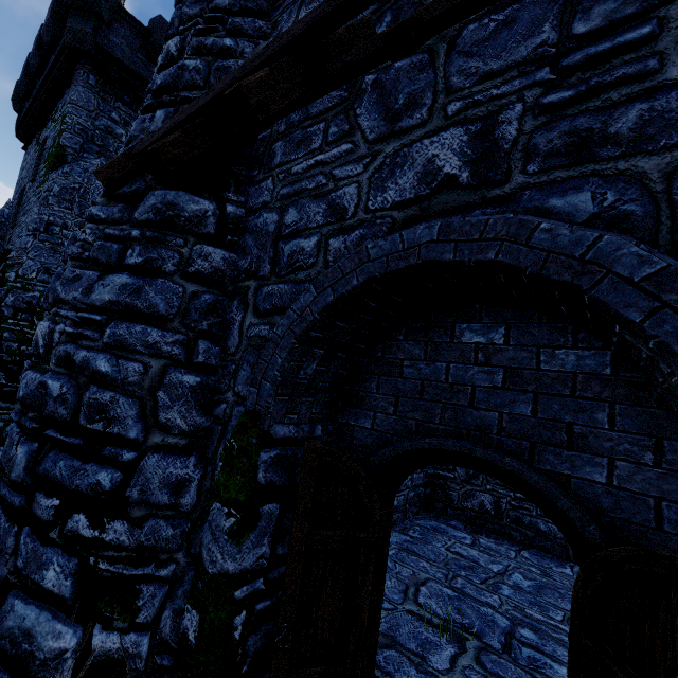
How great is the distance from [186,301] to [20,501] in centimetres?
248

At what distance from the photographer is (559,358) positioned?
103 inches

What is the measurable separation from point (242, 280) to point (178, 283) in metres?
0.71

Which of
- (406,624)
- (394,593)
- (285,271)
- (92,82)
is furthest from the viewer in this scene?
(92,82)

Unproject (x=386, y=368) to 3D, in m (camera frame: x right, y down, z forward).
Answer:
(0.49, 0.30, 3.52)

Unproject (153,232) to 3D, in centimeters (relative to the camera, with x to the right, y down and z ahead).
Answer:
(-206, -118, 375)

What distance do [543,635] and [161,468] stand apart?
19.7ft

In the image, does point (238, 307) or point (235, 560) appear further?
point (238, 307)

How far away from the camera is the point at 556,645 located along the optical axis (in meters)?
4.87

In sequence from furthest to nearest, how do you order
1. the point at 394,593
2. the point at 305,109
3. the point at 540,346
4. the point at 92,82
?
the point at 92,82, the point at 394,593, the point at 305,109, the point at 540,346

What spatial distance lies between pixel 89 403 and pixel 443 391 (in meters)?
3.41

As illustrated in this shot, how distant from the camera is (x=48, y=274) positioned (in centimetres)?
1133

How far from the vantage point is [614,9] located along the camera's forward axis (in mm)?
1906

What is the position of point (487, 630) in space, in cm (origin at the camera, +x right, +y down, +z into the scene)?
(219, 428, 498)

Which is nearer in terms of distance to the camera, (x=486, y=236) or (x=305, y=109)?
(x=486, y=236)

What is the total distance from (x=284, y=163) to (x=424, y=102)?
1562 mm

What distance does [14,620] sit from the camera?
9.56 ft

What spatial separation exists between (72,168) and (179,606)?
15.1m

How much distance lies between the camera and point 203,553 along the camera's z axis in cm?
287

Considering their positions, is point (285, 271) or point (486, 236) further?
point (285, 271)

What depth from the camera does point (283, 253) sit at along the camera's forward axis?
330cm

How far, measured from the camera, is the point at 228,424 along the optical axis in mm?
3324

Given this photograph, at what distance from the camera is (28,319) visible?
10875 millimetres
